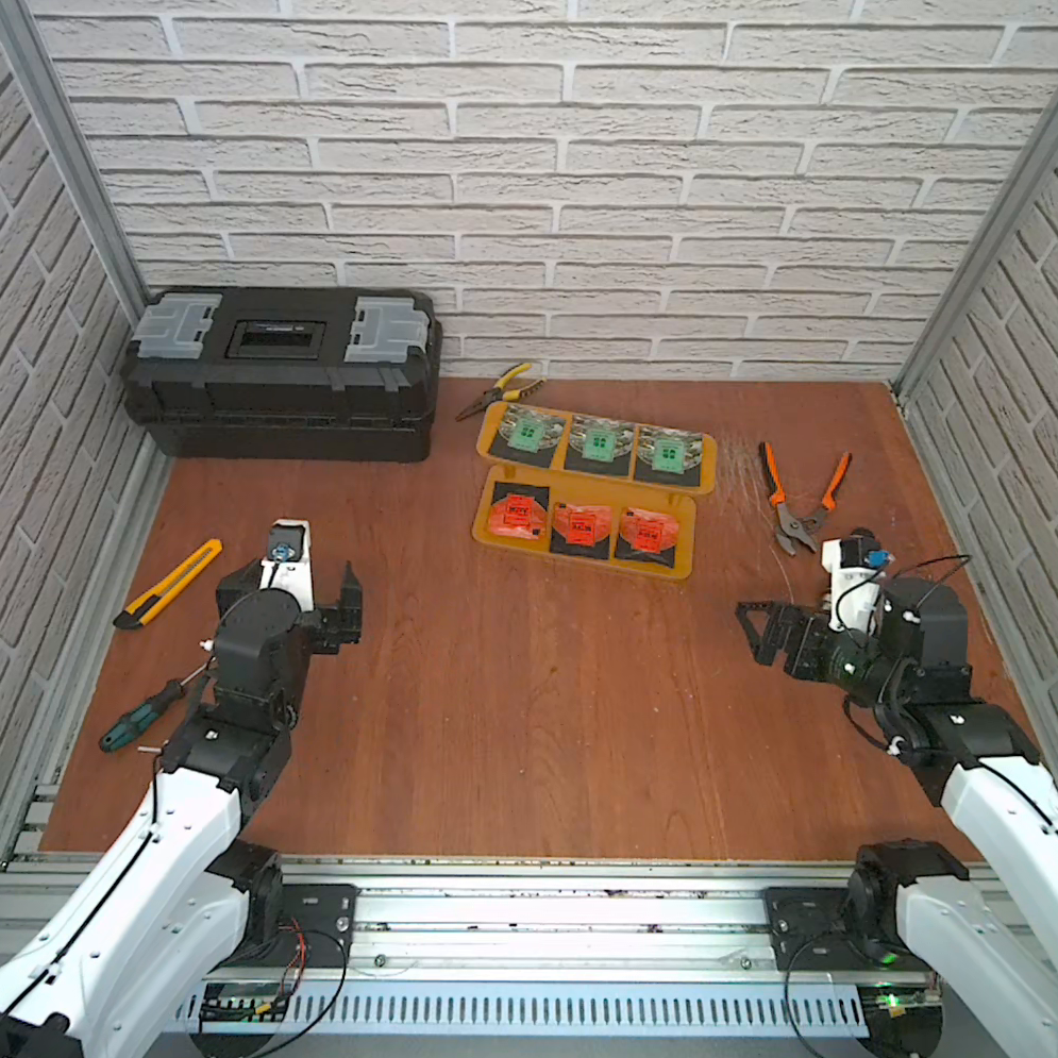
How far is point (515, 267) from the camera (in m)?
1.110
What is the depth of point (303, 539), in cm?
72.1
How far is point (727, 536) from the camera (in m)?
1.052
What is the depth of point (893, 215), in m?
1.043
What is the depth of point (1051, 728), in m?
0.946
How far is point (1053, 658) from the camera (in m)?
0.945
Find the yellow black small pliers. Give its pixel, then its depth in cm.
(507, 387), 122.0 cm
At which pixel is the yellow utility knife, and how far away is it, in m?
(189, 572), 0.998 m
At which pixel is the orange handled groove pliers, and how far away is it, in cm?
(792, 532), 104.4 cm
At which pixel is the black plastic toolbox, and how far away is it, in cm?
(306, 373), 100.9 cm
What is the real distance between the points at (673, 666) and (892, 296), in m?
0.653
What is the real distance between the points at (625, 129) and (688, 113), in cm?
7.6
